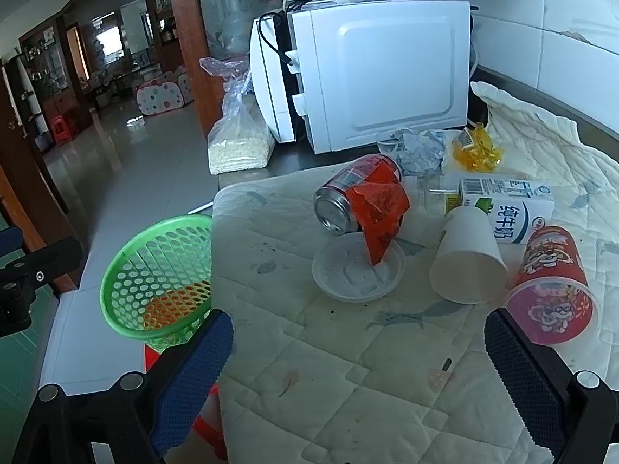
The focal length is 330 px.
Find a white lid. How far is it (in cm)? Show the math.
Pixel: (352, 272)
Edge pixels: (314, 257), (400, 280)
Size in pixels = √((400 - 314)² + (280 - 257)²) = 89 px
Physical size ≈ 9.5 cm
Depth = focal length · physical size / size in pixels = 330 · 9.5 / 89 = 35.2 cm
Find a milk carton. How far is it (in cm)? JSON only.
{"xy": [511, 202], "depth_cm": 32.9}
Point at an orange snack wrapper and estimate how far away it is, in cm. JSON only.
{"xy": [382, 212], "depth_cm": 33.8}
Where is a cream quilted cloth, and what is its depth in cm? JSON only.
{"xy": [384, 394], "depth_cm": 24.7}
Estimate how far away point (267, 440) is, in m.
0.219
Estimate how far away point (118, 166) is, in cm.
249.2
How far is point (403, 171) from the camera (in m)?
0.440
